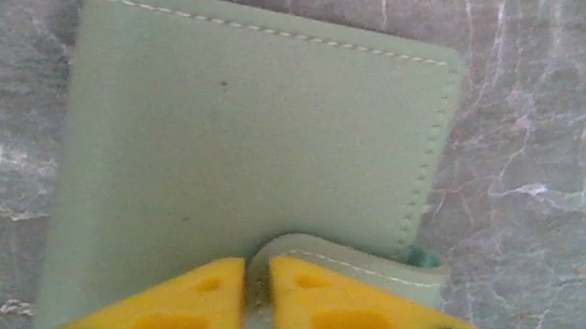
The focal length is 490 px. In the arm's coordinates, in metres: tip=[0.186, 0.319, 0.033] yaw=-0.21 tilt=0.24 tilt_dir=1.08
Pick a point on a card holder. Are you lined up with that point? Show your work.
Card holder: at (251, 137)
Going straight down, the gripper lands at: (255, 258)
Gap right in the picture ≈ 0.000 m
Gap up in the picture ≈ 0.025 m
Picture right, in the arm's axes = (cos(yaw), sin(yaw)) = (cos(-0.21), sin(-0.21)) = (0.978, -0.208)
Picture up, in the arm's axes = (-sin(yaw), cos(yaw)) = (0.208, 0.978)
Move = gap right × picture right + gap up × picture up = 0.000 × (0.978, -0.208) + 0.025 × (0.208, 0.978) = (0.005, 0.024) m
New position = tip + move = (0.186, 0.319) + (0.005, 0.024) = (0.191, 0.343) m
Length of the move = √(0.005² + 0.024²) = 0.025 m
Lined up (within 0.02 m)? 0.025 ≥ 0.02, so no
